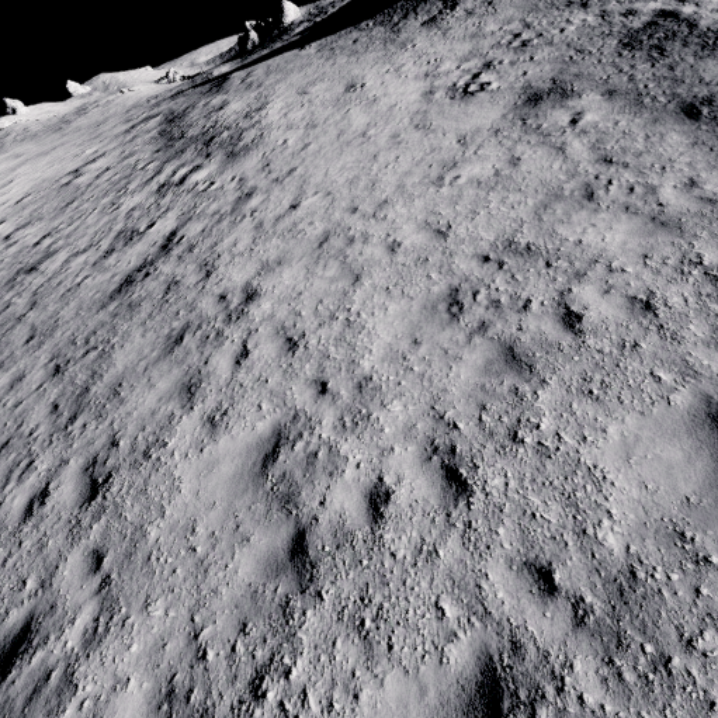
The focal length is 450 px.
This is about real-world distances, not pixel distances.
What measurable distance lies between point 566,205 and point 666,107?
4741 mm

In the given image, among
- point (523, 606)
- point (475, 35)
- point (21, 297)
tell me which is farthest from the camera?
point (475, 35)

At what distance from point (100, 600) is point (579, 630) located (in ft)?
18.7

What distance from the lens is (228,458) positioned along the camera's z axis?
702 cm

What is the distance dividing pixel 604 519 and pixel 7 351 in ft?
43.3

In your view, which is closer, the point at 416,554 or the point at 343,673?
the point at 343,673

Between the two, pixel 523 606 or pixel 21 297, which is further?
pixel 21 297

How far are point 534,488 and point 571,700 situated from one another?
202 cm

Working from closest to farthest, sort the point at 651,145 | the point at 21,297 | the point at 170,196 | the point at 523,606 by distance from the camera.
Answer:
the point at 523,606, the point at 651,145, the point at 21,297, the point at 170,196

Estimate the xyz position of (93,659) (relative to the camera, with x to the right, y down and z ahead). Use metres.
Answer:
(-3.20, 3.60, 5.38)

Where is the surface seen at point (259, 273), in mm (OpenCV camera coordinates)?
(-2421, -2074, 10594)

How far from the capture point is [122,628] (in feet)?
18.3

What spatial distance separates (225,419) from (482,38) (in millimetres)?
19910

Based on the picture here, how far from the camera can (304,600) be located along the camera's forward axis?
5.27 meters

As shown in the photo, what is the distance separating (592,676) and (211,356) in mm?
7431

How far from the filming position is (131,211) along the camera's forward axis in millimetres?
15566

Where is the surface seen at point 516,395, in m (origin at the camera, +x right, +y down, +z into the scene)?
(2.21, 0.50, 6.55)

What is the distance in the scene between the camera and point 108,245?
14029 mm

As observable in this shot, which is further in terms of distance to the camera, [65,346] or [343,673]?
[65,346]

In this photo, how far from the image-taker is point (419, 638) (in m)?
4.77

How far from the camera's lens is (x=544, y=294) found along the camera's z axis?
782 centimetres

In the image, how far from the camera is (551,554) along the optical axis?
16.5ft

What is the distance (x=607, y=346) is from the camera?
6.75 m
